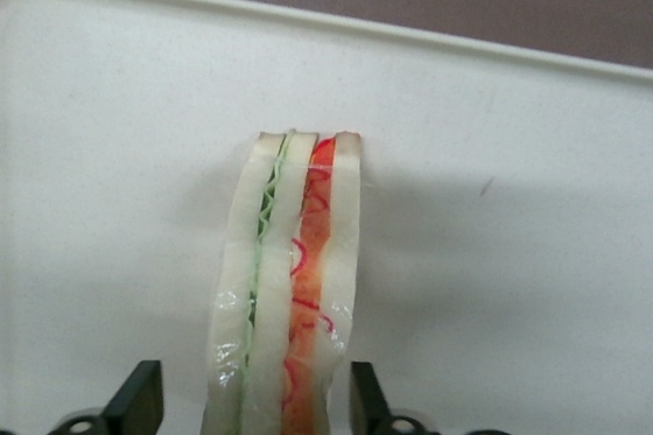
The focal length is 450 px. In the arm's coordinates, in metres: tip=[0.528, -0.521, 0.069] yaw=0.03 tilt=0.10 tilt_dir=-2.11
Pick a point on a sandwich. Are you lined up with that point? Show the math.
Sandwich: pixel (289, 321)
Spot straight below the gripper: (258, 378)
Offset right in the image ≈ 0.012 m
Offset up in the image ≈ 0.026 m
Image right, in the arm's axes = (cos(yaw), sin(yaw)) = (cos(0.03), sin(0.03)) = (1.000, 0.030)
Image up, in the arm's axes = (-sin(yaw), cos(yaw)) = (-0.030, 1.000)
Move = offset right · image right + offset up · image up = 0.012 · (1.000, 0.030) + 0.026 · (-0.030, 1.000) = (0.011, 0.026) m
Goal = tip + move = (0.528, -0.521) + (0.011, 0.026) = (0.539, -0.495) m
Distance to move = √(0.011² + 0.026²) = 0.028 m
Lined up (within 0.02 m)? 0.028 ≥ 0.02, so no
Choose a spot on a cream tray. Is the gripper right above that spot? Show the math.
Cream tray: pixel (91, 123)
Spot straight below the gripper: (258, 378)
Offset right in the image ≈ -0.080 m
Offset up in the image ≈ 0.090 m
Image right, in the arm's axes = (cos(yaw), sin(yaw)) = (cos(0.03), sin(0.03)) = (1.000, 0.030)
Image up, in the arm's axes = (-sin(yaw), cos(yaw)) = (-0.030, 1.000)
Move = offset right · image right + offset up · image up = -0.080 · (1.000, 0.030) + 0.090 · (-0.030, 1.000) = (-0.083, 0.088) m
Goal = tip + move = (0.528, -0.521) + (-0.083, 0.088) = (0.445, -0.433) m
Distance to move = √((-0.083)² + 0.088²) = 0.121 m
Lined up (within 0.02 m)? 0.121 ≥ 0.02, so no
